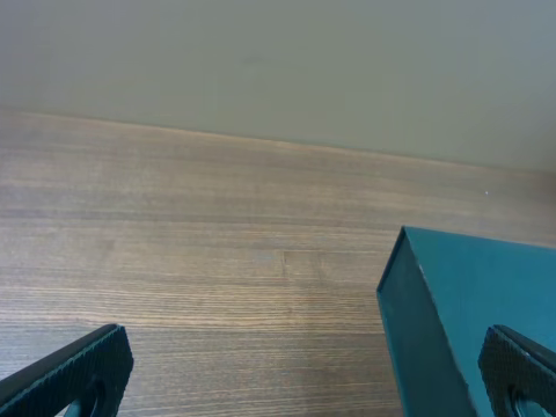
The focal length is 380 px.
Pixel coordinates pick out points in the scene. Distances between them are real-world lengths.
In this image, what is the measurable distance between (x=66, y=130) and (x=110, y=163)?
11.3 centimetres

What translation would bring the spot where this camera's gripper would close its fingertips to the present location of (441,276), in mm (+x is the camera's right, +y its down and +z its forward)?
(113, 15, 170)

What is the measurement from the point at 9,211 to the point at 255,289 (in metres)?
0.253

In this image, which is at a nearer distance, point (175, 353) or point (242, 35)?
point (175, 353)

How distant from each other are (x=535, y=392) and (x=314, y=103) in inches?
22.38

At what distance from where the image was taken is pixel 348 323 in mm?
322

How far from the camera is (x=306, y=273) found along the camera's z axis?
36.8 centimetres

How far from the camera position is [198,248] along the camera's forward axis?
14.88 inches

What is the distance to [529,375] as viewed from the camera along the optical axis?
71 millimetres

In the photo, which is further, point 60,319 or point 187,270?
point 187,270

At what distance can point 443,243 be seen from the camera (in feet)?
0.983

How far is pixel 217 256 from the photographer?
37.2 centimetres

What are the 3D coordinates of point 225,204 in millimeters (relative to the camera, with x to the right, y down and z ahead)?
(-61, -5, 447)

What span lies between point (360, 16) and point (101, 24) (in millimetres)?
355

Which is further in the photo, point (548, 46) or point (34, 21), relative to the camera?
point (548, 46)

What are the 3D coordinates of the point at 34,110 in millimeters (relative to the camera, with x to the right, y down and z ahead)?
(-356, -144, 578)

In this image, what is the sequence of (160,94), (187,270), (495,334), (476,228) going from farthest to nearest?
(160,94), (476,228), (187,270), (495,334)

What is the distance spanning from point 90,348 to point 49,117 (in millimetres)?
588

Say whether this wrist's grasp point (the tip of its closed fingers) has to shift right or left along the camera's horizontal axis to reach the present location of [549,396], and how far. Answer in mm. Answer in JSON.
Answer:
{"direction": "right", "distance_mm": 44}

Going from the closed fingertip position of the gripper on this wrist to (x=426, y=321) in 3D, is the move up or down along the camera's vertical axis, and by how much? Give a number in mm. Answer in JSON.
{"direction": "down", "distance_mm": 42}

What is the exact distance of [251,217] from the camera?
43.4 cm

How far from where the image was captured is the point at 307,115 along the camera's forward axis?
610mm

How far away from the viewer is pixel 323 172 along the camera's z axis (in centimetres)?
55.5

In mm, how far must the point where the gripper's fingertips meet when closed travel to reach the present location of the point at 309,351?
215

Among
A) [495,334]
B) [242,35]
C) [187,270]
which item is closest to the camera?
[495,334]

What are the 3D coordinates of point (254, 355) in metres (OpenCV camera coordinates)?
(-0.017, 0.111, 0.285)

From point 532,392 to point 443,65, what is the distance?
1.992 ft
